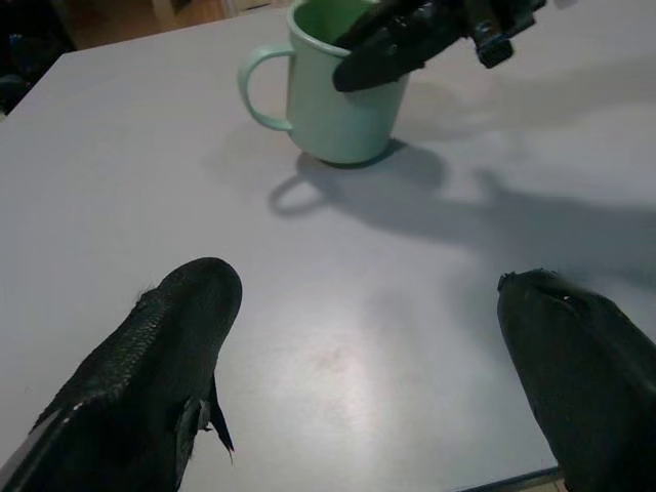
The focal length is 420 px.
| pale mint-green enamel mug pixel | (x=336, y=96) |
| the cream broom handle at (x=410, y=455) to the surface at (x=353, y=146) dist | Can't see any cream broom handle. |
